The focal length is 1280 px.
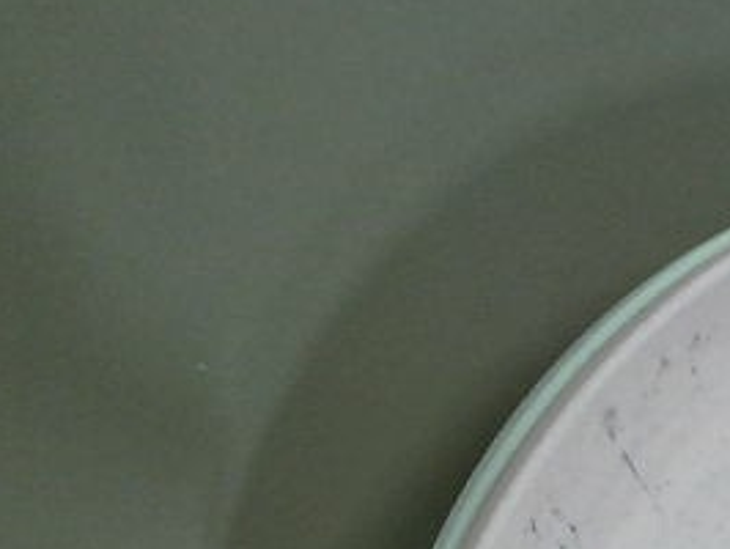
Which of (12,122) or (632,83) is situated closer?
(12,122)

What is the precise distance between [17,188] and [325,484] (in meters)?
0.07

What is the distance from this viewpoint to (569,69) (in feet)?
0.78

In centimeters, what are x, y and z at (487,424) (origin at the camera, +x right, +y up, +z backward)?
(2.3, -2.8, -24.0)

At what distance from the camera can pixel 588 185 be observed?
0.24m

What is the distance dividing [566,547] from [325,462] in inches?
1.80

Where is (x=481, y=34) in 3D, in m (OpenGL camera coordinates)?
(0.021, 0.043, -0.232)

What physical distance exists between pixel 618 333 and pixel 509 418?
3.8cm

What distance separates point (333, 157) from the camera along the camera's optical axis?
22.6 cm

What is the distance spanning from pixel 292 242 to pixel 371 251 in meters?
0.01

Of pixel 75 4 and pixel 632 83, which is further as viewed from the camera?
pixel 632 83

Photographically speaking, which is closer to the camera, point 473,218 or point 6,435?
point 6,435

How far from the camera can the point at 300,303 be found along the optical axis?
227mm

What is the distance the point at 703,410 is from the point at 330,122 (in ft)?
0.28

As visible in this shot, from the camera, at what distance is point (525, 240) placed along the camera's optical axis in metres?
0.24

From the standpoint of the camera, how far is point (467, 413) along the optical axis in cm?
23.9

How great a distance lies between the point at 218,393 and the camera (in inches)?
8.81

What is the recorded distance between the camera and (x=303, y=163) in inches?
8.83

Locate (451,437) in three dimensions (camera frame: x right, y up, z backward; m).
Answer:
(0.016, -0.031, -0.238)

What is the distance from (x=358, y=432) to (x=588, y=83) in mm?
78

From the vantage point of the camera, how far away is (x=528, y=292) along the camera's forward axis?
240 millimetres
